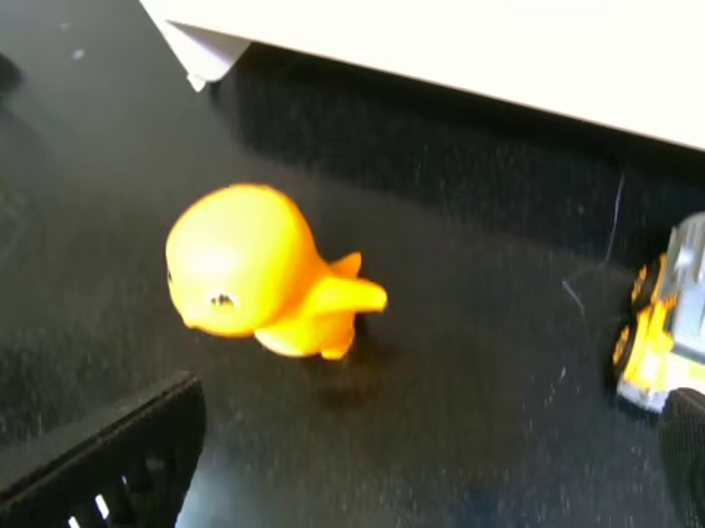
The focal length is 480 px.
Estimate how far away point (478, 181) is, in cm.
36.0
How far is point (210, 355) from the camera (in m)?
0.32
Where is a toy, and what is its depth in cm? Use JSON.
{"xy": [256, 285], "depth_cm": 20.1}
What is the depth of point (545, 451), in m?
0.27
